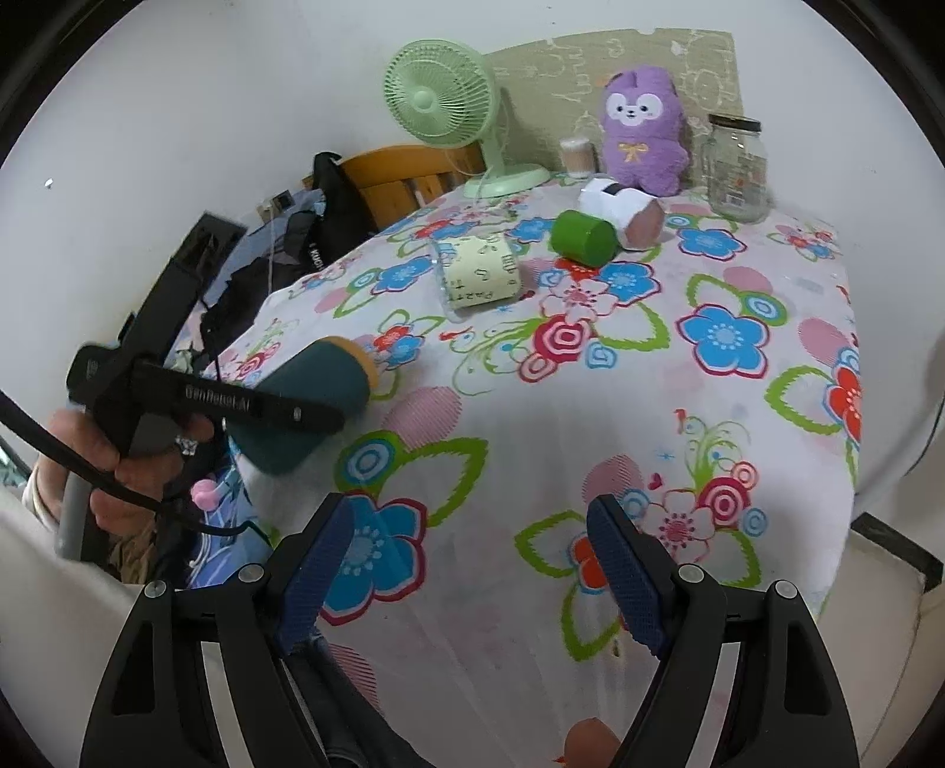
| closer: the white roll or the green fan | The white roll |
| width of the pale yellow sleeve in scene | 6.9 centimetres |
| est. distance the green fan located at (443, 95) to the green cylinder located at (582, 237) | 36.7 centimetres |
